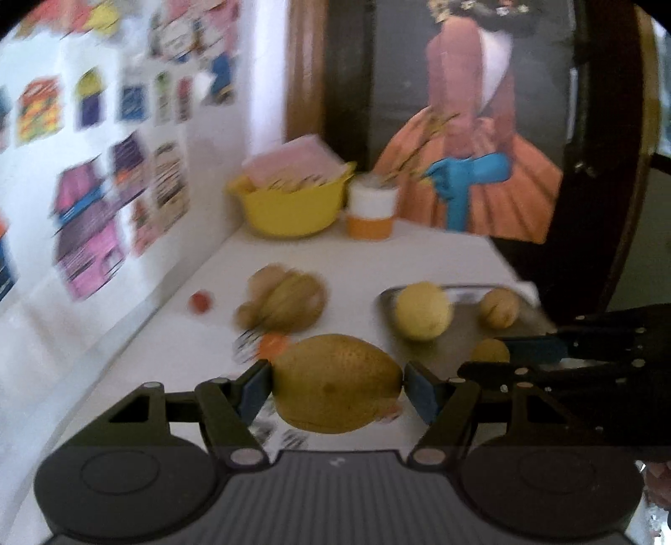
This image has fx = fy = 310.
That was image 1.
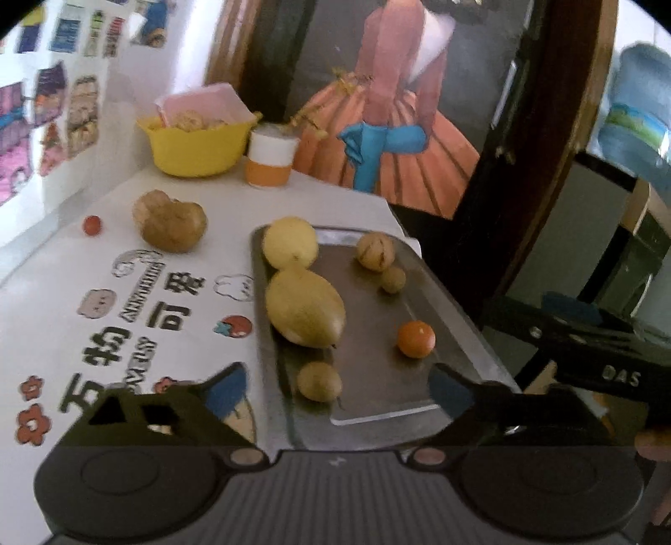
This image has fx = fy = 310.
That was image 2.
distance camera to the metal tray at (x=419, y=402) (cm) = 21.9
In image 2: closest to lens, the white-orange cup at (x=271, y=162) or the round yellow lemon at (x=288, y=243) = round yellow lemon
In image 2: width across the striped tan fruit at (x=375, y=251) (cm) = 4.5
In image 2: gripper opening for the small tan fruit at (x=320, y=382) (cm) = 3.1
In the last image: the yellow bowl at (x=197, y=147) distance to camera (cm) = 40.0
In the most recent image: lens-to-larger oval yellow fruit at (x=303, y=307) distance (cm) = 21.8
